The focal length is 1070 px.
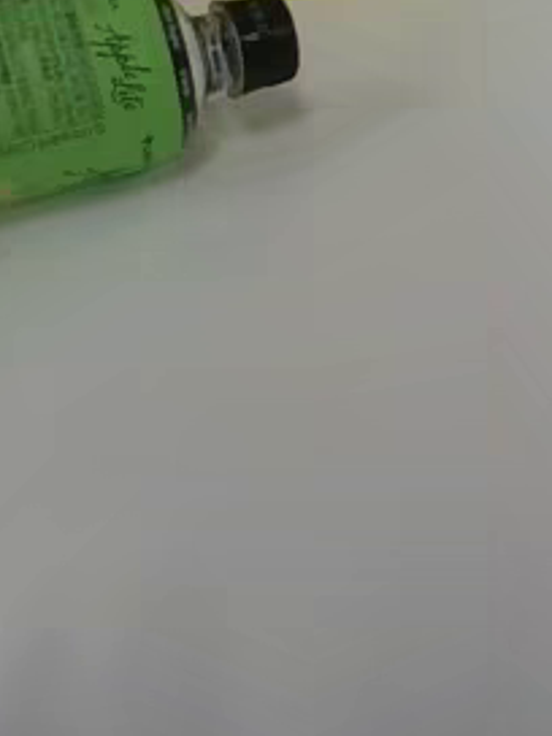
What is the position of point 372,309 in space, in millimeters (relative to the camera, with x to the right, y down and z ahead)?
(26, -16, 294)

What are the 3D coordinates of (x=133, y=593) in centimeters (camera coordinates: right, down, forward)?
(-3.0, 4.8, 23.0)

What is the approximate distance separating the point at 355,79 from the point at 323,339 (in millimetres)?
146

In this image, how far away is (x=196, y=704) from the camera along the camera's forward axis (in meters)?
0.211

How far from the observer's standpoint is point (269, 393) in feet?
0.893

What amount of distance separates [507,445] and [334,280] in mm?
76

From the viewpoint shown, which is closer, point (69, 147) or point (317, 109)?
point (69, 147)

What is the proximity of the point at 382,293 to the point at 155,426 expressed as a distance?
7.7cm

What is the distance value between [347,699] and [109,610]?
53 millimetres

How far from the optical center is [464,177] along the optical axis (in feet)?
1.113

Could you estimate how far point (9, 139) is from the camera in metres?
0.304

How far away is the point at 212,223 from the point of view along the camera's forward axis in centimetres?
32.8

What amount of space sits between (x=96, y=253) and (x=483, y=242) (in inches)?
4.54

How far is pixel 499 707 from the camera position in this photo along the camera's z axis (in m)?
0.207

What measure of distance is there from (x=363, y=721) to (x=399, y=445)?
0.233 ft

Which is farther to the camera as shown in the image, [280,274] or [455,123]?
[455,123]

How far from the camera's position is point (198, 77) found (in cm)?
32.5

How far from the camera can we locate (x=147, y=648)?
8.67 inches

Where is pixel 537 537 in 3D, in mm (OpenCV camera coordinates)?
(57, 36, 235)

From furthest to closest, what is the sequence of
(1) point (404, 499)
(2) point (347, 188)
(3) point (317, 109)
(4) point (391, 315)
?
1. (3) point (317, 109)
2. (2) point (347, 188)
3. (4) point (391, 315)
4. (1) point (404, 499)

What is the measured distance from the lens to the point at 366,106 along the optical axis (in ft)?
1.232

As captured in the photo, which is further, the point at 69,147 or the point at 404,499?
the point at 69,147

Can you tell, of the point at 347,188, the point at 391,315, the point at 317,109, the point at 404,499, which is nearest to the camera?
the point at 404,499
